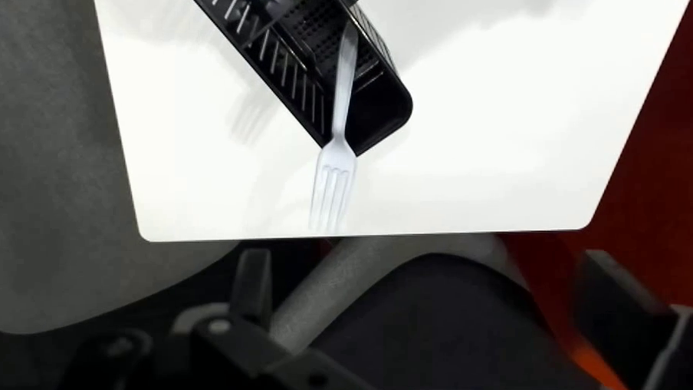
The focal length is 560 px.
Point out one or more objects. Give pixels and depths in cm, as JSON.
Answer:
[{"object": "cutlery holder", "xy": [382, 110], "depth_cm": 35.8}, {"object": "fork", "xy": [337, 150], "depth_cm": 33.9}]

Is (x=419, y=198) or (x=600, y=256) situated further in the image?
(x=419, y=198)

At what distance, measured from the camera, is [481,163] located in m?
0.487

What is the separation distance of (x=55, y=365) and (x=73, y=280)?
2.551 feet

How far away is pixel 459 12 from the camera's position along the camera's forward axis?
1.388ft

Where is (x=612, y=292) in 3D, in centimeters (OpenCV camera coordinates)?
(6.5, 2.4, 14.2)

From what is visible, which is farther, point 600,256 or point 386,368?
point 386,368

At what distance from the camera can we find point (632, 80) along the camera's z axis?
0.461 meters

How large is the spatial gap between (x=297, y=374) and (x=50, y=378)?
64.71 inches

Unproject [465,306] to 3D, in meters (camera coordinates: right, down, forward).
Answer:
(0.170, 0.161, 0.816)

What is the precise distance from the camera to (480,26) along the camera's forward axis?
1.410 feet

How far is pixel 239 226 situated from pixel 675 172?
1.791 feet

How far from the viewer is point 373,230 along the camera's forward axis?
1.684 feet

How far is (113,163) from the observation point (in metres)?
0.743

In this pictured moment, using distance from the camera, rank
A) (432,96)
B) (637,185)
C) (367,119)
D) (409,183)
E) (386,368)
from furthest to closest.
(386,368) > (637,185) > (409,183) > (432,96) > (367,119)

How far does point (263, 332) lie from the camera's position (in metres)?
0.116

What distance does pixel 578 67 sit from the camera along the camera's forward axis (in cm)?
45.2

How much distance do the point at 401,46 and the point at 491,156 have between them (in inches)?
4.98
